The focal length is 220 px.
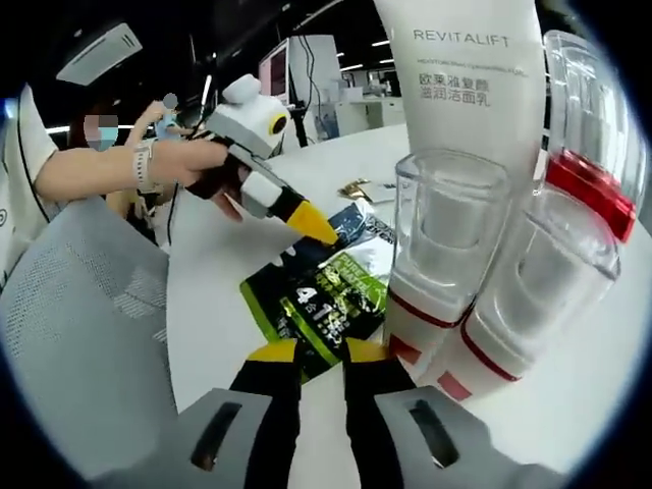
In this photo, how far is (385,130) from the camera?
0.643 metres

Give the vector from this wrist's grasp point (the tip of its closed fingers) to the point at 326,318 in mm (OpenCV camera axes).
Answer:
(-9, -3, 21)

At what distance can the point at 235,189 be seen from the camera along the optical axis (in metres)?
0.213

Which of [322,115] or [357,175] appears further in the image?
[322,115]

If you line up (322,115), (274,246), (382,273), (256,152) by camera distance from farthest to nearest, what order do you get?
(322,115) > (274,246) > (256,152) > (382,273)

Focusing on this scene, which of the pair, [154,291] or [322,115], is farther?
[322,115]

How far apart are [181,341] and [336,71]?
5014 mm

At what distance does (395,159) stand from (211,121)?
1.132 ft

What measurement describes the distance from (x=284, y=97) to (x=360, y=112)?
3207 mm

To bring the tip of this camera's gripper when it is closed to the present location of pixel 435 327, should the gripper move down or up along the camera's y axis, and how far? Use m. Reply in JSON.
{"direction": "up", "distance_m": 0.030}

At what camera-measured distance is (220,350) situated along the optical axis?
14.2 cm

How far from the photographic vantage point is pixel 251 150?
198 millimetres

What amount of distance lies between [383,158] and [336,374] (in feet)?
1.330

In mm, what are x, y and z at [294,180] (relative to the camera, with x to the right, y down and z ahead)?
(-51, -118, 379)

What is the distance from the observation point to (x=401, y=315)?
6.7 cm

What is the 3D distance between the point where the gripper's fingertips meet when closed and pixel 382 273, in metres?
0.065

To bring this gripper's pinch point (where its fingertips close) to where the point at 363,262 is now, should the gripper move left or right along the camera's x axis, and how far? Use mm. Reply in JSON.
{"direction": "right", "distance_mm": 23}

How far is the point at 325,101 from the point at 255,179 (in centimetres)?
419.7

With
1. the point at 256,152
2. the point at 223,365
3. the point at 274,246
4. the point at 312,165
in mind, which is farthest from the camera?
the point at 312,165

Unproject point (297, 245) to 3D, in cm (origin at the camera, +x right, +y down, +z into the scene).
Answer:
(-2.4, 0.0, 20.4)

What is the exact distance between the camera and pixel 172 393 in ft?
0.373

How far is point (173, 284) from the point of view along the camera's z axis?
21.3cm

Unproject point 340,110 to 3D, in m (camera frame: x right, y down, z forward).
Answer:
(0.298, -2.247, 3.087)

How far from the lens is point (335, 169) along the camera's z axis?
39.2cm

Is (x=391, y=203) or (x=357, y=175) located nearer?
(x=391, y=203)

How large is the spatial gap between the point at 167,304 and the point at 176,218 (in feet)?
0.857

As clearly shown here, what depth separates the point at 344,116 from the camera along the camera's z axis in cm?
313.7
